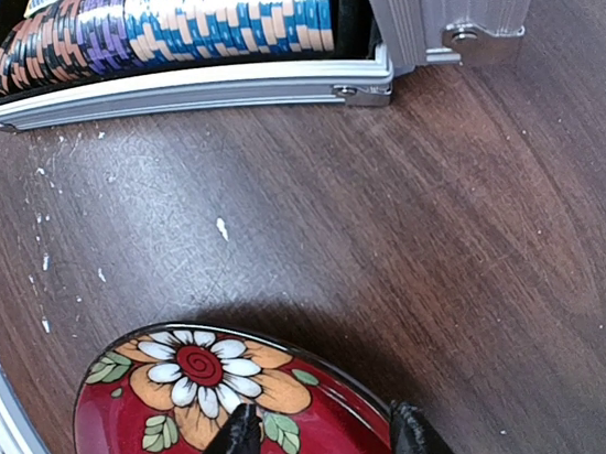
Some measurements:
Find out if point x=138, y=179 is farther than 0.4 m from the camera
nope
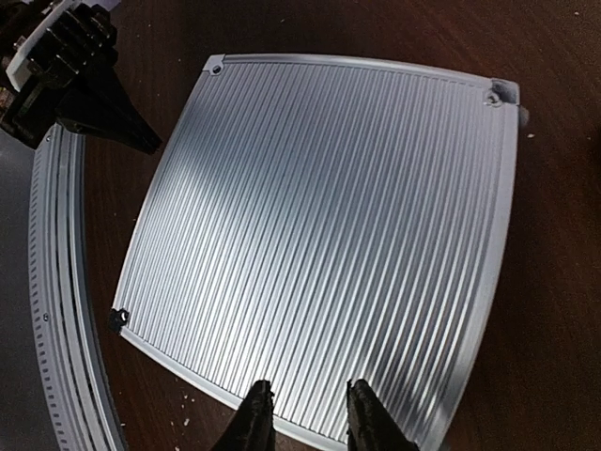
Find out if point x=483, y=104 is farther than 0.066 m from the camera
yep
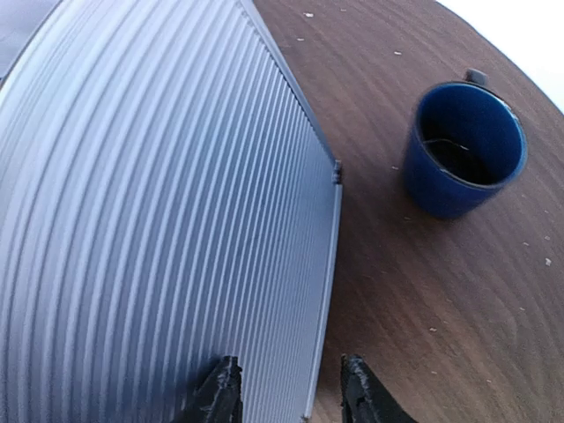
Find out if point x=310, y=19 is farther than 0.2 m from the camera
yep
